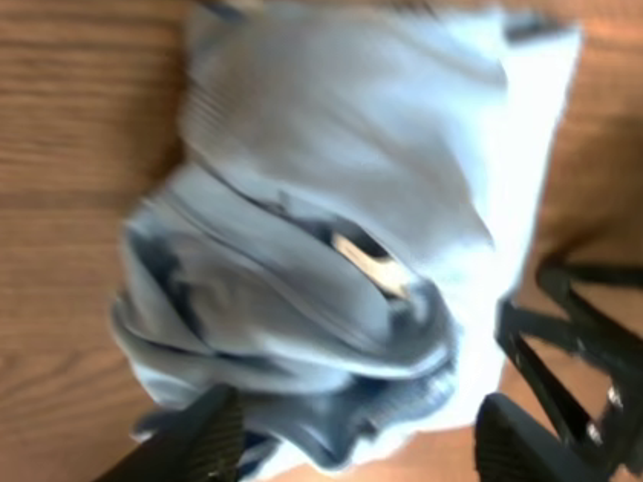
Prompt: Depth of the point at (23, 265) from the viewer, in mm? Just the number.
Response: 235

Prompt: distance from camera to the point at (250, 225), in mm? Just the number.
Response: 176

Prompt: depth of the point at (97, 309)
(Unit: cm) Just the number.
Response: 25.0

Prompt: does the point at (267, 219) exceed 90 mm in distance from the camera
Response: yes

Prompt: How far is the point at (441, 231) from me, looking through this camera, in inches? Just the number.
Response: 6.8

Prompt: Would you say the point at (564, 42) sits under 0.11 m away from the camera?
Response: no

